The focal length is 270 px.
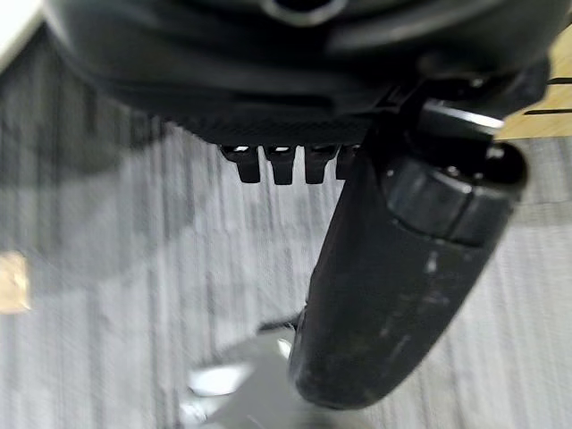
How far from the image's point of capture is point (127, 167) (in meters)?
0.628

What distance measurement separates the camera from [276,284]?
602 millimetres

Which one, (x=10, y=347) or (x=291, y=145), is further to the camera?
(x=10, y=347)

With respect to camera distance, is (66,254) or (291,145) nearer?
(291,145)

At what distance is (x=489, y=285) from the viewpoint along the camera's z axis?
60.7cm

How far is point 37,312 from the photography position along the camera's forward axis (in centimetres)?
58.3

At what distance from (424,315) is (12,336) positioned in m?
0.857

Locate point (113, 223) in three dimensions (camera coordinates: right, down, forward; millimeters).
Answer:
(-417, -4, 610)

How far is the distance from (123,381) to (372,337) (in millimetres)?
698

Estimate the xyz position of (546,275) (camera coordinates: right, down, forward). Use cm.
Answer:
(55.8, 11.3, 61.1)

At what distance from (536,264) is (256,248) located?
634 millimetres

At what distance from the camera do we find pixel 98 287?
1.943ft

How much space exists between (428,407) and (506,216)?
68.8 cm

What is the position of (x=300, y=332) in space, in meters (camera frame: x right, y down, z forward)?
(0.001, 0.035, 0.090)

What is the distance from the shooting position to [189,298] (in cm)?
59.3

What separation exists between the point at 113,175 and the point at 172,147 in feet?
0.483

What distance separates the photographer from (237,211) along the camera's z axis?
0.622 m

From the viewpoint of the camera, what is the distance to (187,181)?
0.628m

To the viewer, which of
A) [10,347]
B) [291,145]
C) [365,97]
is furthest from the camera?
[10,347]

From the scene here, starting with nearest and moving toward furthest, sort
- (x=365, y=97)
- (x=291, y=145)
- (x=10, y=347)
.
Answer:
1. (x=365, y=97)
2. (x=291, y=145)
3. (x=10, y=347)

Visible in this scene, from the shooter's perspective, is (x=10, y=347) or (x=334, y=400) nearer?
(x=334, y=400)

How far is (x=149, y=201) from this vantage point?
0.619 meters

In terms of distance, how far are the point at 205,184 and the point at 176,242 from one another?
14.6 centimetres
